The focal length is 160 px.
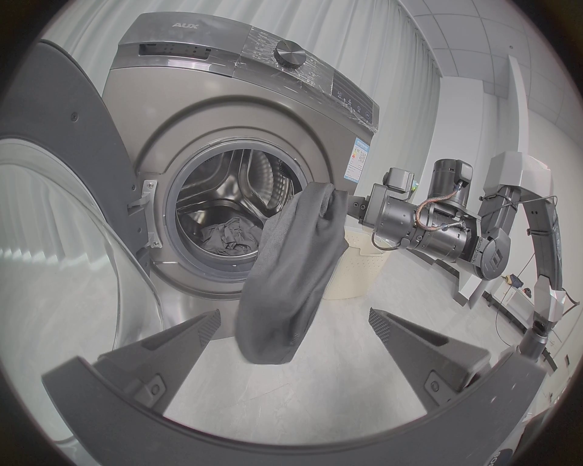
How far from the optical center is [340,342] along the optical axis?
0.578 meters

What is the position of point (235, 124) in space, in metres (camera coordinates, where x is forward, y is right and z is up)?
(0.228, -0.094, 0.183)

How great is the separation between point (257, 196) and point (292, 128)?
36.2cm

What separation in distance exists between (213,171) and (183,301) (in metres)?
0.405

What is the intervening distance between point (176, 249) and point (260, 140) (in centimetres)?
26.5

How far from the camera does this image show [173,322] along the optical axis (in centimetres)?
33.7

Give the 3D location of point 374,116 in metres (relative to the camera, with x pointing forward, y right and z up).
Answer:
(0.328, 0.222, 0.309)

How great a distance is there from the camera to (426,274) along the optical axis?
4.650ft

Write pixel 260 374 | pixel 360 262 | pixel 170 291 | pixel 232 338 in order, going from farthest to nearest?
pixel 360 262, pixel 232 338, pixel 260 374, pixel 170 291

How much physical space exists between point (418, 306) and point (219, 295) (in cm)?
128.7

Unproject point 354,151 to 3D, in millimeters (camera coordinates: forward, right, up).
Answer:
(357, 162, 206)

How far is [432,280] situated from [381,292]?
39.51 inches

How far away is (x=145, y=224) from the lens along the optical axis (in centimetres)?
19.5

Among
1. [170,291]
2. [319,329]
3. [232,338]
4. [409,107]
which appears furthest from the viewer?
[409,107]

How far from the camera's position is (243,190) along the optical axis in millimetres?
559

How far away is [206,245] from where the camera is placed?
0.437m

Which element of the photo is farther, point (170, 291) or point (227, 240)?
point (227, 240)

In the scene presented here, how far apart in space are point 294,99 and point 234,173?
0.347 m

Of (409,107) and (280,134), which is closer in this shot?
(280,134)

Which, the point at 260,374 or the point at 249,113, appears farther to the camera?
the point at 260,374

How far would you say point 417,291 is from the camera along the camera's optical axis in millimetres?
1076

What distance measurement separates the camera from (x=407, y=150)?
1.350 m

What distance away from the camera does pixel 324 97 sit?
0.825ft
